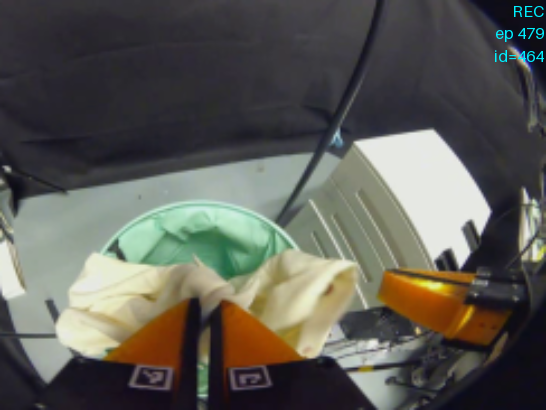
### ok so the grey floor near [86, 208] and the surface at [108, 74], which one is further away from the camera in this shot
The grey floor near [86, 208].

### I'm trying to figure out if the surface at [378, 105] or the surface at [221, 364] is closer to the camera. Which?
The surface at [221, 364].

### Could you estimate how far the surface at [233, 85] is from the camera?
0.577 meters.

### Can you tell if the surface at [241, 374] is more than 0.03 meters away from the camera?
Yes.

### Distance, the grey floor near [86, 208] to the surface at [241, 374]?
0.925 meters.

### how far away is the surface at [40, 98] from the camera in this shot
0.307 meters.

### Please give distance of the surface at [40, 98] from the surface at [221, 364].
0.669 meters.

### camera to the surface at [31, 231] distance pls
0.561 meters.

